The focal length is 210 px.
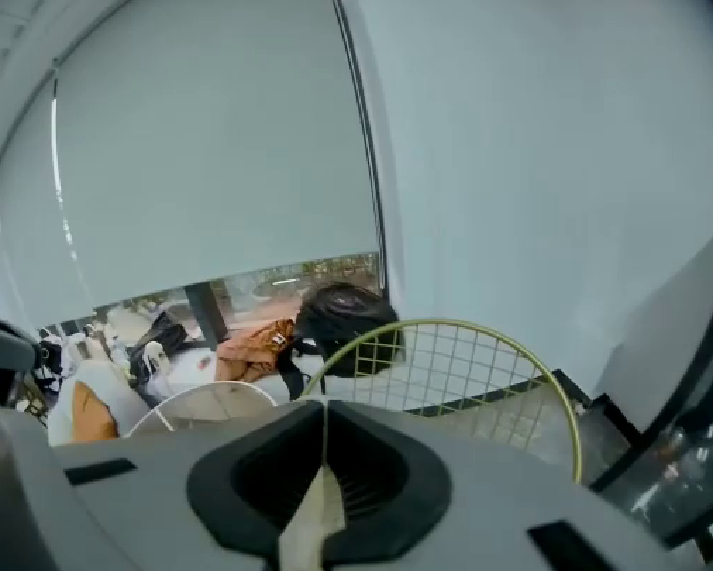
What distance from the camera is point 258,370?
2.512 feet

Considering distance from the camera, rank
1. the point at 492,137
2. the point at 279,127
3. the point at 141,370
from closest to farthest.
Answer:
the point at 492,137 → the point at 279,127 → the point at 141,370

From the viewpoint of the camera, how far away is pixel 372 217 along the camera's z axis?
0.797 metres

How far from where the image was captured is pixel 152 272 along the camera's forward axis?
2.442 ft

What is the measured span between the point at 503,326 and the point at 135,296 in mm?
1726

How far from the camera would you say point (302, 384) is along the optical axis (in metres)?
0.746

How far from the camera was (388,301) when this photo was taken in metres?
0.931

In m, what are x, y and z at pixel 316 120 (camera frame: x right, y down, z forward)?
(-0.128, -0.597, 0.661)

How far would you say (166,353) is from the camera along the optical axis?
2.751 feet

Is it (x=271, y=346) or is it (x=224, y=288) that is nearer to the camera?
(x=271, y=346)

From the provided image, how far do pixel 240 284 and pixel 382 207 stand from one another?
0.875m

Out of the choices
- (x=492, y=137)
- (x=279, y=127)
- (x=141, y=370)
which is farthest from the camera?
(x=141, y=370)

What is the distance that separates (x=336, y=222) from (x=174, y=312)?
3.497 ft

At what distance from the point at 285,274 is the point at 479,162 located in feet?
3.280

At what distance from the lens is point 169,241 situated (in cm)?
71.6

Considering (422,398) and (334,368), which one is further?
(422,398)

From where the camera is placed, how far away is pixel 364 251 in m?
0.834

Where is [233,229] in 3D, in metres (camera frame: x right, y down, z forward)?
(-0.476, -0.228, 0.743)

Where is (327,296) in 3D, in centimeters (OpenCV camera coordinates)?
(-10.5, 4.1, 77.0)

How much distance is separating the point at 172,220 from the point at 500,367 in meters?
1.581

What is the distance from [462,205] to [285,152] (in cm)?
62.4

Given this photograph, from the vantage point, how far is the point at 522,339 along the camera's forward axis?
0.825 meters

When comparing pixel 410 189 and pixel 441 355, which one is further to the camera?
pixel 441 355
